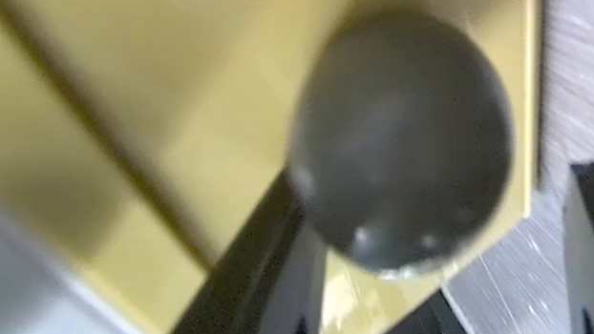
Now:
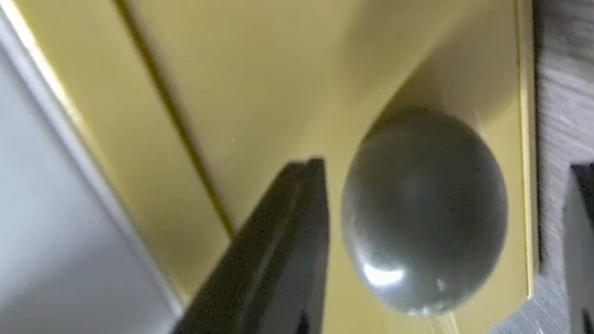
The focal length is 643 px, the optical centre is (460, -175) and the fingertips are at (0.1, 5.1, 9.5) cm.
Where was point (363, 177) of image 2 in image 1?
[323, 93]
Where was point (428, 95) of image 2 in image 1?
out of view
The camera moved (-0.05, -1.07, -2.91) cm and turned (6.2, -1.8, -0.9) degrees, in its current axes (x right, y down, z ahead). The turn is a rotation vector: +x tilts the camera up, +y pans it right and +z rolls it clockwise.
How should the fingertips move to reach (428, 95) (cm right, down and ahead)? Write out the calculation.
Match in image 1: out of view, so can't triangulate
Estimated depth: about 11.4 cm
Right of the camera: about -0.6 cm
Down from the camera: about 4.5 cm
From the fingertips = (right, down, depth) - fingertips = (-0.6, 4.5, 11.4) - (0.1, 5.1, 9.5) = (-0.7, -0.6, 1.9) cm
Between the fingers? no
